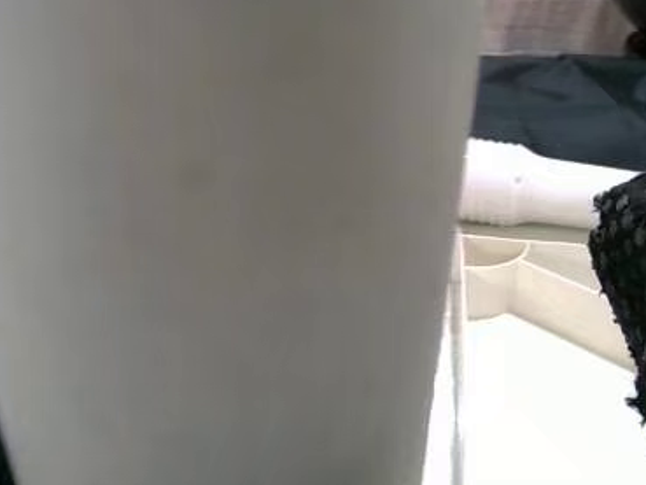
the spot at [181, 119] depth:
0.04m.
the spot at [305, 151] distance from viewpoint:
0.04m.
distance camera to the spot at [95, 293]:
0.05m.
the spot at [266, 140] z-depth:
0.04m.
